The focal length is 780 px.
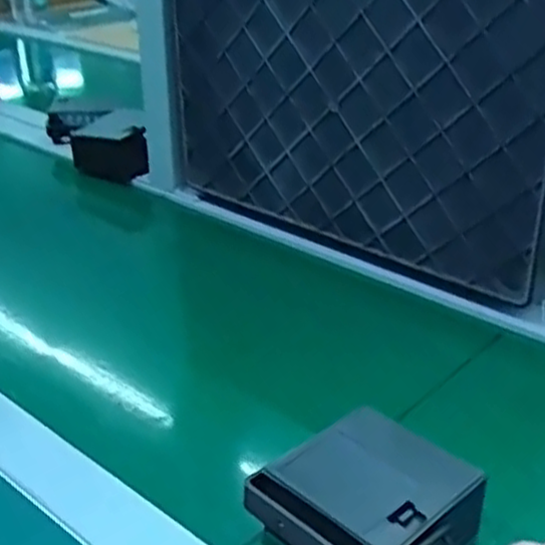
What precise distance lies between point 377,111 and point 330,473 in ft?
1.07

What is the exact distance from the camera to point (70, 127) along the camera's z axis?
3.152 feet

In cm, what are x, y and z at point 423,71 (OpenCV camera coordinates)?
(11.4, -15.2, 59.0)

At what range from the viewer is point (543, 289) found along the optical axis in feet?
1.93

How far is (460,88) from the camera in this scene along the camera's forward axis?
1.846 ft

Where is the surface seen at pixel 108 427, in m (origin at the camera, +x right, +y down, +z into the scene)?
(-0.300, 0.284, 1.444)

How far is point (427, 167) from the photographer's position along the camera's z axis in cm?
60.2

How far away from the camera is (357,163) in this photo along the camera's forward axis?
64.9cm

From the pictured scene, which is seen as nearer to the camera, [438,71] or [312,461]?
[312,461]

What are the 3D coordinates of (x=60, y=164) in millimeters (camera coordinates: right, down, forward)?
(-272, -140, 1019)

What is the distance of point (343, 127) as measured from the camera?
639 mm

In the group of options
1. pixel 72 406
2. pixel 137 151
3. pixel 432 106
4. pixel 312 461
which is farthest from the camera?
pixel 72 406

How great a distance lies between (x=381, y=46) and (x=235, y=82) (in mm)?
181

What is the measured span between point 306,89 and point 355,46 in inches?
2.82

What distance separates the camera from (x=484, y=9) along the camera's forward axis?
524mm

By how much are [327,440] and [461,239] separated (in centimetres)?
25.0

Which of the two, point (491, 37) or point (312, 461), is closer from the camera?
point (312, 461)

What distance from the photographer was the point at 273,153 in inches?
27.04

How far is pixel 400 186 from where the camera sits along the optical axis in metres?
0.63

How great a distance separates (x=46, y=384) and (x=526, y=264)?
931 mm

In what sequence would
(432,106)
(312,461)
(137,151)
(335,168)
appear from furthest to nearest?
(137,151), (335,168), (432,106), (312,461)

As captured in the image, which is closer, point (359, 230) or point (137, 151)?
point (359, 230)

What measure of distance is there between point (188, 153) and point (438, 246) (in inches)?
11.87
